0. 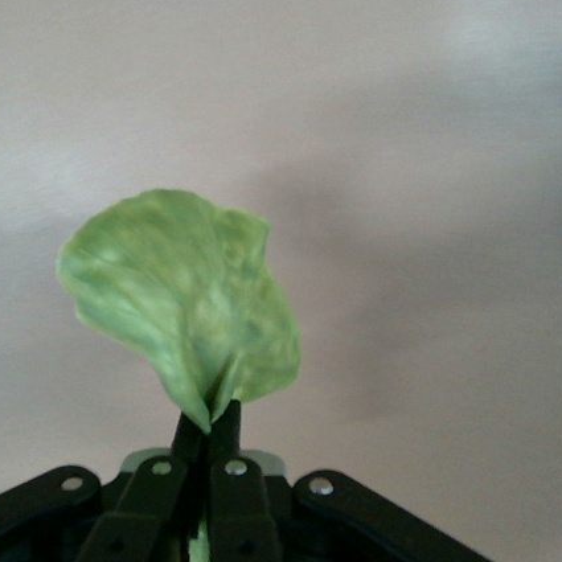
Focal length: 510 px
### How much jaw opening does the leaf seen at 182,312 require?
About 4.8 centimetres

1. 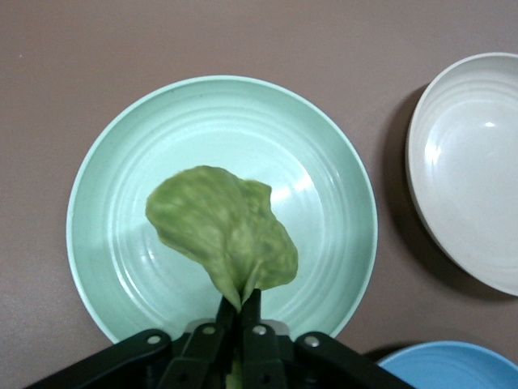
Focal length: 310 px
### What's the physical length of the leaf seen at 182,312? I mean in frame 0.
About 7.2 centimetres

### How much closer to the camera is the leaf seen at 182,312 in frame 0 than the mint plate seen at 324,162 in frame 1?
10.0 centimetres

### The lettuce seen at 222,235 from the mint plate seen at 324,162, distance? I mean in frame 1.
About 12.6 centimetres

